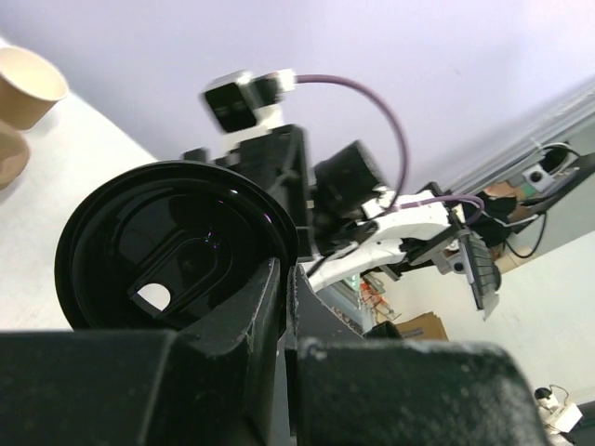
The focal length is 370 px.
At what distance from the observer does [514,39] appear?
2.182ft

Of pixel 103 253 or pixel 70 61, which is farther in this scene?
pixel 70 61

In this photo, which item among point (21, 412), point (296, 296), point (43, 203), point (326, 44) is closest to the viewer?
point (21, 412)

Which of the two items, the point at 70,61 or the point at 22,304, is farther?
the point at 70,61

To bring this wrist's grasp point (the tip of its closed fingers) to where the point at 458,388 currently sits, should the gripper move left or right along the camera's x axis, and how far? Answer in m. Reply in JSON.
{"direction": "right", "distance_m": 0.019}

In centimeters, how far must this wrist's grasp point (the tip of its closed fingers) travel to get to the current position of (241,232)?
2.3

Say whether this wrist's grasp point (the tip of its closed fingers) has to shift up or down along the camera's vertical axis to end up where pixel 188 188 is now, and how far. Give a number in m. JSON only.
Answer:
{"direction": "up", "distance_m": 0.032}

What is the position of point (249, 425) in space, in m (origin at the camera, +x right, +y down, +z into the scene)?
(-0.009, 0.038, 0.070)

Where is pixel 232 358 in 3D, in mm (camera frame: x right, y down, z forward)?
(-9, 18, 50)

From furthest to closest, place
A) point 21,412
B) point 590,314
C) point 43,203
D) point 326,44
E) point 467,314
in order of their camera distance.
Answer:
point 467,314, point 590,314, point 326,44, point 43,203, point 21,412

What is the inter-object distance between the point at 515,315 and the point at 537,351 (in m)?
0.242

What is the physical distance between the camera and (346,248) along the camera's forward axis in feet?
1.366

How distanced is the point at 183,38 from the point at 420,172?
22.30 inches

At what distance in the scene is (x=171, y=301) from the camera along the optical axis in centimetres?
15.4

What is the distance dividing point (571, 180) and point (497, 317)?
2.045 m

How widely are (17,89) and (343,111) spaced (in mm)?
544

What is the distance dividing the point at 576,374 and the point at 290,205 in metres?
2.484

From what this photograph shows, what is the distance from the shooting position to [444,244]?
569 mm

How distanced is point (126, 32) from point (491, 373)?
2.591 feet

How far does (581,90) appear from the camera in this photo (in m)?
0.720

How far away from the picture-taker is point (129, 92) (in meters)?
0.719

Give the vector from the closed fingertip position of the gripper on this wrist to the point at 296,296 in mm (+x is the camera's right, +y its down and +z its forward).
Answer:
(5, 2, -47)

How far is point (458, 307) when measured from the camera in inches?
101.41

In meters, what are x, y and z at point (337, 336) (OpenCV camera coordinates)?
(0.009, 0.023, 0.075)

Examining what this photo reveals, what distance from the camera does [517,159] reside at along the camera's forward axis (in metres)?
0.768

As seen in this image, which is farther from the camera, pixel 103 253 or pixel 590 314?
pixel 590 314

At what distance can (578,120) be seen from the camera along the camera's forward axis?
71.2 centimetres
